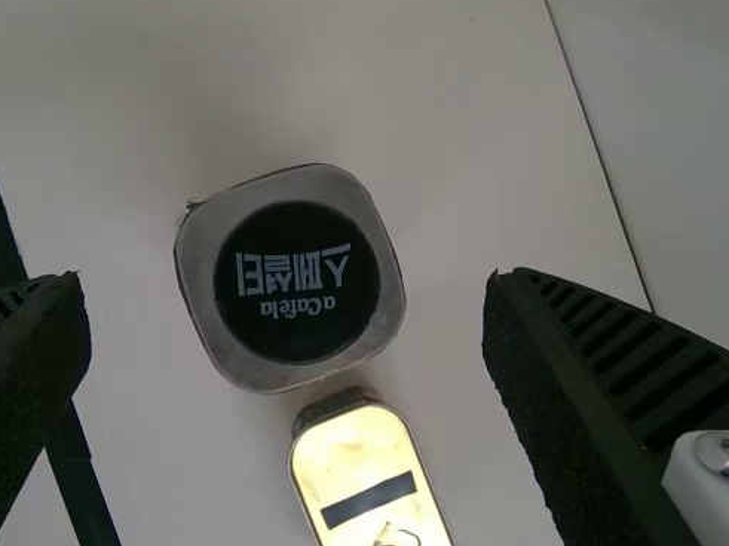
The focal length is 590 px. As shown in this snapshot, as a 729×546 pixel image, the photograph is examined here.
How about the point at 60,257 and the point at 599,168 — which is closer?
the point at 60,257

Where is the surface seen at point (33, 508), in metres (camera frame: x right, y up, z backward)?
(-0.163, -0.116, -0.280)

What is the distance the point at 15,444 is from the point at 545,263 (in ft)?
0.913

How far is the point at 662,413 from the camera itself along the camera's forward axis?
0.247 feet

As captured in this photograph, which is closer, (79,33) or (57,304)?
(57,304)

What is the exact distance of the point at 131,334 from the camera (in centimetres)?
28.6

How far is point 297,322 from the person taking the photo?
135mm

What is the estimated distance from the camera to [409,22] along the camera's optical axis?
1.001 feet

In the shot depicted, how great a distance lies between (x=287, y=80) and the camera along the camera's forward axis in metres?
0.296

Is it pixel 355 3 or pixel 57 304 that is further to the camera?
pixel 355 3

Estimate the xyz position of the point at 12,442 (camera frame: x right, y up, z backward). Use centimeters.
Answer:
(-5.2, -2.5, -8.4)

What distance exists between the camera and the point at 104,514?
0.935ft

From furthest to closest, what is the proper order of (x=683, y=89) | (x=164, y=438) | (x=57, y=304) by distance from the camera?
(x=164, y=438) → (x=683, y=89) → (x=57, y=304)

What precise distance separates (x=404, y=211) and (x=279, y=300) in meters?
0.181

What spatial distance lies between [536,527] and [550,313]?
26.1 cm

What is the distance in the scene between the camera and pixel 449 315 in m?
0.310

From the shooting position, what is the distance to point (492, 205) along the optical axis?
31.3cm

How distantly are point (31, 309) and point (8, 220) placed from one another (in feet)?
0.721

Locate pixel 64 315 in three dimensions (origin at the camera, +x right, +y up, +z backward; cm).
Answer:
(-5.5, -0.8, -10.3)

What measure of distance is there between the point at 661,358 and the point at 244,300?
0.084 m

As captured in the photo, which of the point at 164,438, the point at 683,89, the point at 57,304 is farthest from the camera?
the point at 164,438

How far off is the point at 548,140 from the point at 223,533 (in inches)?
10.46

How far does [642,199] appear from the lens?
305mm
